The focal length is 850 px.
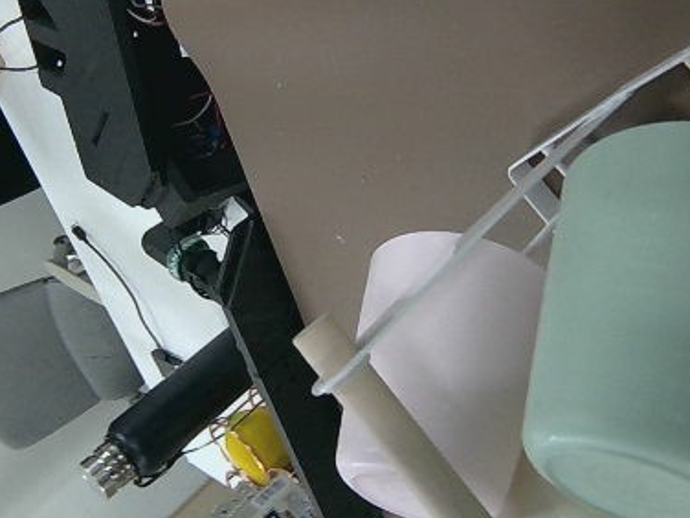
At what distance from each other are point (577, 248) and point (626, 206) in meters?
0.016

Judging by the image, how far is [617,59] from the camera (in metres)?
0.324

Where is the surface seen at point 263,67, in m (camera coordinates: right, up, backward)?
(-0.047, 0.111, -0.485)

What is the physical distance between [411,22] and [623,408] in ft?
0.790

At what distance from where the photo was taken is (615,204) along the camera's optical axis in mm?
205

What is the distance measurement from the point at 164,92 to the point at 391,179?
194mm

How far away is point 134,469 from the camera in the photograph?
2.744 ft

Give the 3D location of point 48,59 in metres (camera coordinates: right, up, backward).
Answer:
(-0.226, 0.152, -0.636)

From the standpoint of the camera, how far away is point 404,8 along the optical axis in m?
0.381

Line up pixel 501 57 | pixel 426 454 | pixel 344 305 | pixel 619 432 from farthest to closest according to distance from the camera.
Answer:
pixel 344 305 > pixel 501 57 > pixel 426 454 > pixel 619 432

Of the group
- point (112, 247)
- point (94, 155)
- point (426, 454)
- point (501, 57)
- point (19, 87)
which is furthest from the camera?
point (112, 247)

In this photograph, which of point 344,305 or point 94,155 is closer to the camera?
point 344,305

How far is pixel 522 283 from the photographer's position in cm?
29.1

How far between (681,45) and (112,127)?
1.370ft

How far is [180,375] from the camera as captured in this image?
2.856ft

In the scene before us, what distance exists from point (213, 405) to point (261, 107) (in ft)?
1.409

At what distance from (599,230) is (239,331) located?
0.424 m

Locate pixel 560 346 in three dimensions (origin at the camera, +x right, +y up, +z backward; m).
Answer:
(0.051, -0.020, -0.206)

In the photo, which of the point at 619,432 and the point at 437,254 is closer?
the point at 619,432

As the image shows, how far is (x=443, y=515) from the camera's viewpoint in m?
0.243

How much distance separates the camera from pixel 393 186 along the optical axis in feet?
1.564

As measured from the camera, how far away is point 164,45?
0.569m

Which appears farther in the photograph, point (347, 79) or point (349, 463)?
point (347, 79)
